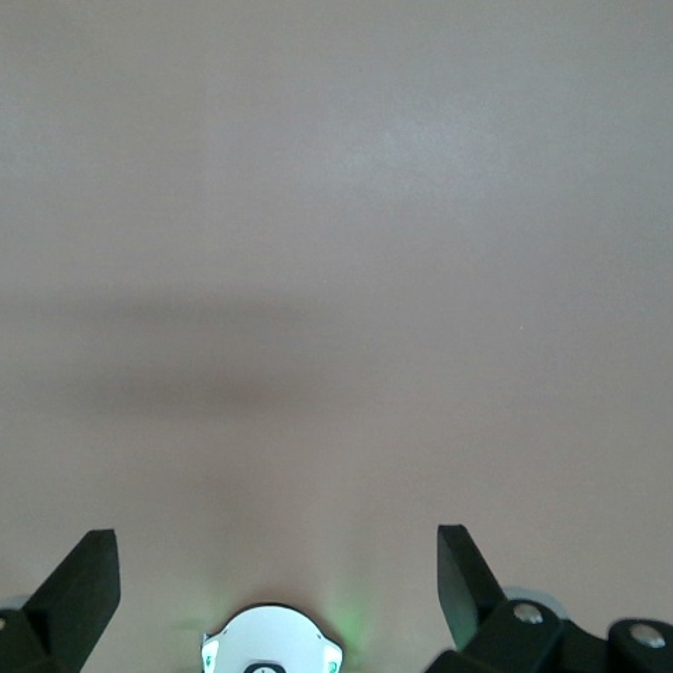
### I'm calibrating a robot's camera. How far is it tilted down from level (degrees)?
77

